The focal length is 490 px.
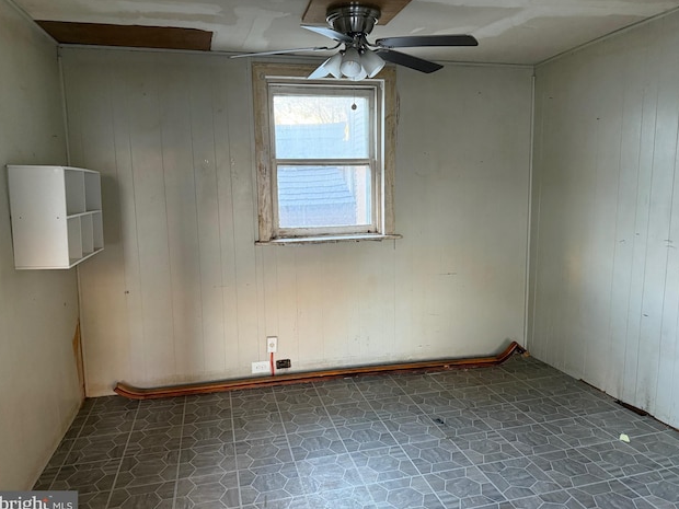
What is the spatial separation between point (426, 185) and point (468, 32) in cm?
114

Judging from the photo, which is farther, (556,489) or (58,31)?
(58,31)

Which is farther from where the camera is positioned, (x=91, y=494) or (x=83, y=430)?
(x=83, y=430)

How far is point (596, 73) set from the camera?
327 cm

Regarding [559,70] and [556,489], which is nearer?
[556,489]

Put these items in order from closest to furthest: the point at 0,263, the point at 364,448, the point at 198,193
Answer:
the point at 0,263, the point at 364,448, the point at 198,193

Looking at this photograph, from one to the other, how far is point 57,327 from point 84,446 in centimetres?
69

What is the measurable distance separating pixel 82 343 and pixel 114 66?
186 centimetres

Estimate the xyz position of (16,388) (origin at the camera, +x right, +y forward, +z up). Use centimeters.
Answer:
(-149, 226, -62)

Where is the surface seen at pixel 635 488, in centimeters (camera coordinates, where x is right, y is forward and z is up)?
(141, 231, -111)

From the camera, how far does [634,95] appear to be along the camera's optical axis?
299 centimetres

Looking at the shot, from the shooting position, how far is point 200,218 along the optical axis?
3426 mm

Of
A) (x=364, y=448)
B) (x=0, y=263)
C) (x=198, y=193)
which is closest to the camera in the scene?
(x=0, y=263)

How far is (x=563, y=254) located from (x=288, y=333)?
2150 mm

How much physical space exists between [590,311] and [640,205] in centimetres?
83

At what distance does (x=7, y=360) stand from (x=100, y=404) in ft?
4.11

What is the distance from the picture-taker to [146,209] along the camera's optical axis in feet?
11.0

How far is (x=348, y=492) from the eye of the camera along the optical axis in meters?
2.33

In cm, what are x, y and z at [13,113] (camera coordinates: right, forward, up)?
(-157, 238, 68)

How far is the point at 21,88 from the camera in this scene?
2.50 meters

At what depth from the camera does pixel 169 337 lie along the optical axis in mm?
3479

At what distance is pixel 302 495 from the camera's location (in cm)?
231

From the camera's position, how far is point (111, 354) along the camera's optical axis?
11.2 feet
